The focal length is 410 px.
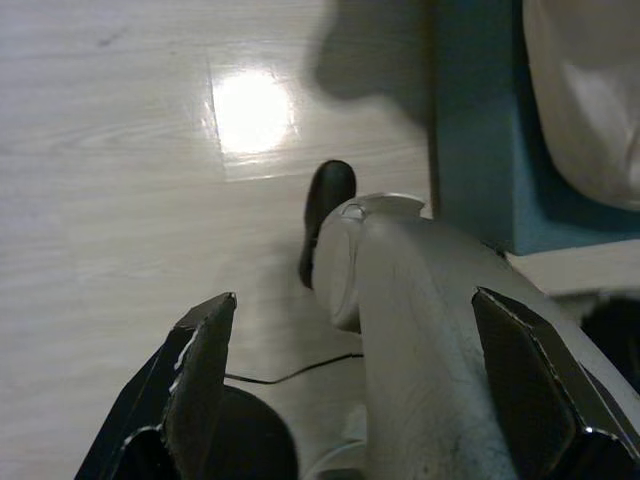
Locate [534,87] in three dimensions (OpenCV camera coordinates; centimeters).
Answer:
(17.9, -12.8, 34.0)

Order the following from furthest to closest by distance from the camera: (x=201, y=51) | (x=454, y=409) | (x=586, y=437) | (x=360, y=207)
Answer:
(x=201, y=51), (x=360, y=207), (x=454, y=409), (x=586, y=437)

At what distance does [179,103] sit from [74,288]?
309 mm

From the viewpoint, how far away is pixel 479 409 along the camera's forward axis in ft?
0.33

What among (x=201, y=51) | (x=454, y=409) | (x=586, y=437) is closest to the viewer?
(x=586, y=437)

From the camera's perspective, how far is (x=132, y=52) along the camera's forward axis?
53.8 cm

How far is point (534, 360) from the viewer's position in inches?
3.22

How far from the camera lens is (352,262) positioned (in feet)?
0.87

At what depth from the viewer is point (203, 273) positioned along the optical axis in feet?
1.99

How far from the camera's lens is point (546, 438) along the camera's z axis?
2.98 inches

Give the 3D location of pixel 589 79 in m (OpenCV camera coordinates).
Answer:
(0.185, -0.110, 0.278)

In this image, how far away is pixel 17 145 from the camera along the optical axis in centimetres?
54.5

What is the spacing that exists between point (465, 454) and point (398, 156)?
21.33 inches

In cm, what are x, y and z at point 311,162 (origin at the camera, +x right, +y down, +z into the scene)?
(-1.6, -11.1, 59.1)

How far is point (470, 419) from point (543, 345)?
30mm

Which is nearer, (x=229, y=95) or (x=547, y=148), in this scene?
(x=547, y=148)

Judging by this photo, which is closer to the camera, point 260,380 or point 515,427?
point 515,427

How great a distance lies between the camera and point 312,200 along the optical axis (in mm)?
580

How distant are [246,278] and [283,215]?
0.11 m

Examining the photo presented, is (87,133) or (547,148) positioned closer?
(547,148)

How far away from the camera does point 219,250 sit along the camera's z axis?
1.978ft

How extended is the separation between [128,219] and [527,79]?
0.53 m

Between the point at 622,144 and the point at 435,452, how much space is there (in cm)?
27.3
